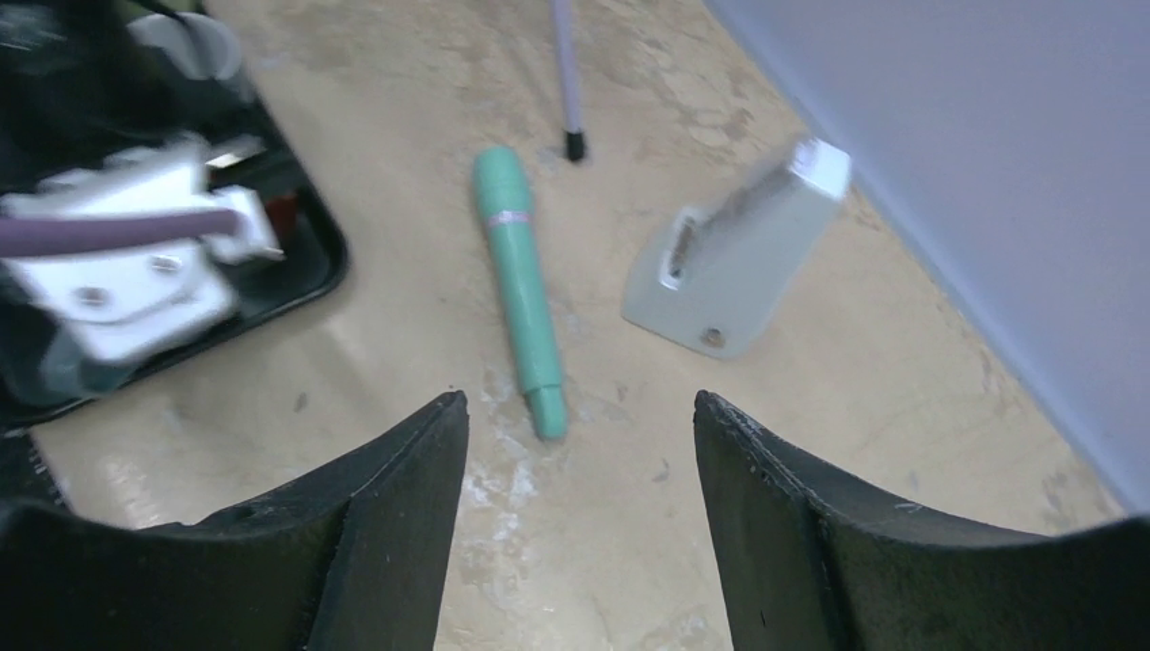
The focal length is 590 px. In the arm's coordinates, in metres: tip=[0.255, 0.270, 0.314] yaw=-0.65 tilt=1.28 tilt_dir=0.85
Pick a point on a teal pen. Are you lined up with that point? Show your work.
Teal pen: pixel (505, 204)
Going straight down, the gripper lands at: (479, 554)
Gap right in the picture ≈ -0.005 m (measured parallel to the ground, though from here the point appears right of the landing spot)
Gap up in the picture ≈ 0.251 m
Picture right, in the arm's axes = (cos(yaw), sin(yaw)) = (cos(-0.65), sin(-0.65)) = (0.796, -0.605)
Picture up, in the arm's axes = (-sin(yaw), cos(yaw)) = (0.605, 0.796)
Move = gap right × picture right + gap up × picture up = -0.005 × (0.796, -0.605) + 0.251 × (0.605, 0.796) = (0.148, 0.203) m
New position = tip + move = (0.255, 0.270) + (0.148, 0.203) = (0.403, 0.473) m
Distance to move = √(0.148² + 0.203²) = 0.251 m
Lined up (within 0.02 m)? 0.251 ≥ 0.02, so no
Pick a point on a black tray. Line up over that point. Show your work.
Black tray: pixel (293, 281)
Going straight down, the gripper lands at: (479, 554)
Gap right in the picture ≈ -0.154 m
Gap up in the picture ≈ 0.186 m
Picture right, in the arm's axes = (cos(yaw), sin(yaw)) = (cos(-0.65), sin(-0.65)) = (0.796, -0.605)
Picture up, in the arm's axes = (-sin(yaw), cos(yaw)) = (0.605, 0.796)
Move = gap right × picture right + gap up × picture up = -0.154 × (0.796, -0.605) + 0.186 × (0.605, 0.796) = (-0.010, 0.241) m
New position = tip + move = (0.255, 0.270) + (-0.010, 0.241) = (0.245, 0.511) m
Distance to move = √((-0.010)² + 0.241²) = 0.241 m
Lined up already (within 0.02 m)? 0.241 ≥ 0.02, so no
